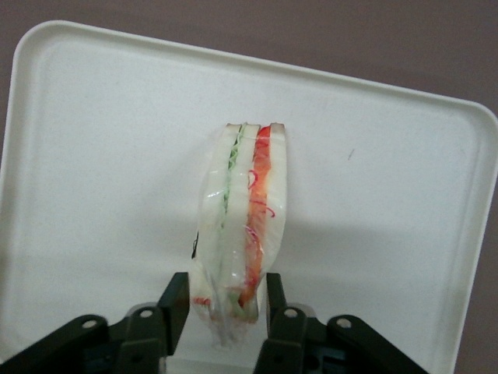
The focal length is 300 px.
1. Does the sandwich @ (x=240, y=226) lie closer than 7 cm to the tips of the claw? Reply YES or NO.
YES
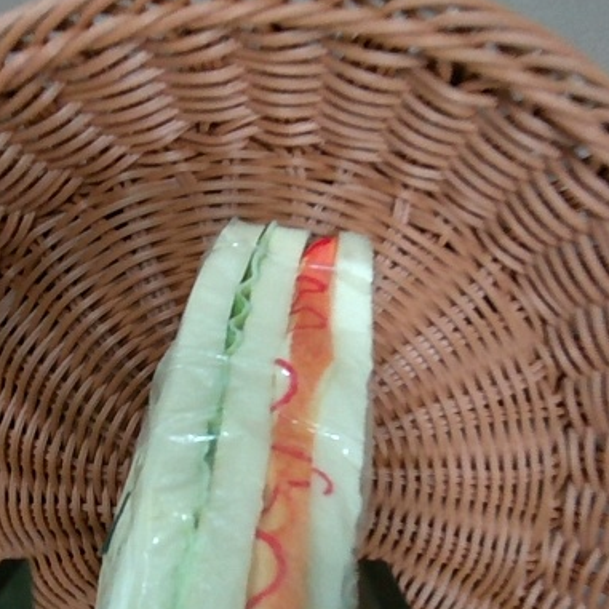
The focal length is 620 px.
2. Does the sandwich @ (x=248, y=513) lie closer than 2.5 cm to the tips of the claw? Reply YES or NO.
NO
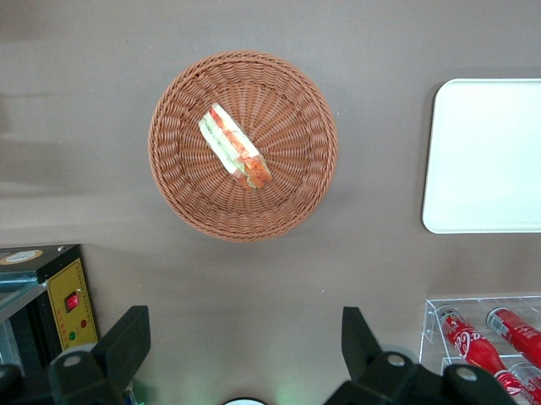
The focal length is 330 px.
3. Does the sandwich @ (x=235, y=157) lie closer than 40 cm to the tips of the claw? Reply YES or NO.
YES
